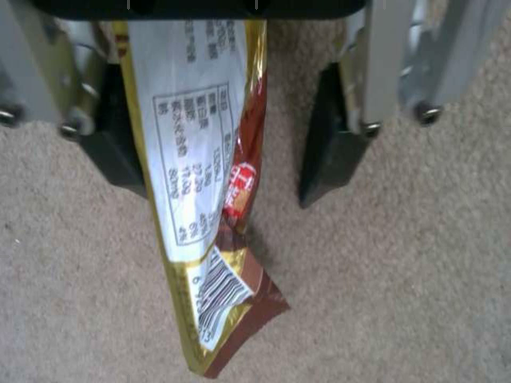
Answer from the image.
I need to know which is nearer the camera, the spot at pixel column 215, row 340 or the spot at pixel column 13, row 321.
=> spot at pixel column 215, row 340
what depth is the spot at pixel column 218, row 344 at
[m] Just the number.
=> 0.116
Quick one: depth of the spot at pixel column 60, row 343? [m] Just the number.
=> 0.214
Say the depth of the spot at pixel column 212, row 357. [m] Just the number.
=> 0.116
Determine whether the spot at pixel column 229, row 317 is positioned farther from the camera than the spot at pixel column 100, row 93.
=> yes
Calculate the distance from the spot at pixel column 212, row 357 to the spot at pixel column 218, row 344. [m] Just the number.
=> 0.005
